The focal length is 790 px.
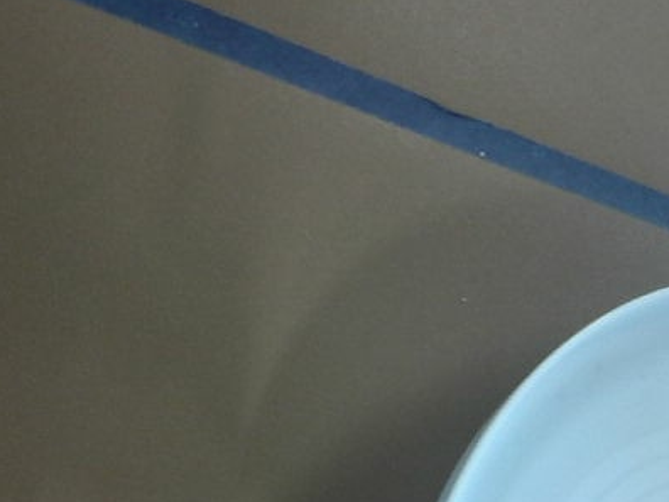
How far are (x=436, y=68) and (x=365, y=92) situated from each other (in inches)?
0.81

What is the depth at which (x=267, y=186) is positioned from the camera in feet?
0.62

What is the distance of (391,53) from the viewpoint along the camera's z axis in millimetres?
201

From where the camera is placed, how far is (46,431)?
0.560 ft

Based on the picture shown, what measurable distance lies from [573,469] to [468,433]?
0.102ft

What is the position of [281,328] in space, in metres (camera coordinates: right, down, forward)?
(-0.013, 0.019, 0.188)

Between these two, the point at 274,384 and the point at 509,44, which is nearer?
the point at 274,384

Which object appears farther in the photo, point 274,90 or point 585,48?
point 585,48

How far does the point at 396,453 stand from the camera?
0.20 metres

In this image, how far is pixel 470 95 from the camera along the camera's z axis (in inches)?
8.17

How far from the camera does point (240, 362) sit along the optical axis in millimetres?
185

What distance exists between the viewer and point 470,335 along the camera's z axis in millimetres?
205

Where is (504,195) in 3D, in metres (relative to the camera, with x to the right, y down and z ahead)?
(0.045, -0.015, 0.210)

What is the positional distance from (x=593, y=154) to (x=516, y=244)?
0.04m

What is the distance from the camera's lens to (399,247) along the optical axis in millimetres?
199

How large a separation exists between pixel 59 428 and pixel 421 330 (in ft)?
0.29

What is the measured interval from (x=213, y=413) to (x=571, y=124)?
0.403 ft

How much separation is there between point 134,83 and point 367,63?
5.7 cm

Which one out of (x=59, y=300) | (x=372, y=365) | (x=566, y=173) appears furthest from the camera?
(x=566, y=173)

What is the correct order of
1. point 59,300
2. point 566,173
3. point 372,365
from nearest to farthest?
point 59,300, point 372,365, point 566,173

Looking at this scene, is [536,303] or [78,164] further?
[536,303]

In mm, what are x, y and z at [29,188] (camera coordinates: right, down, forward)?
(-66, -13, 172)

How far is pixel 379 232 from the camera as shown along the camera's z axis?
19.7cm
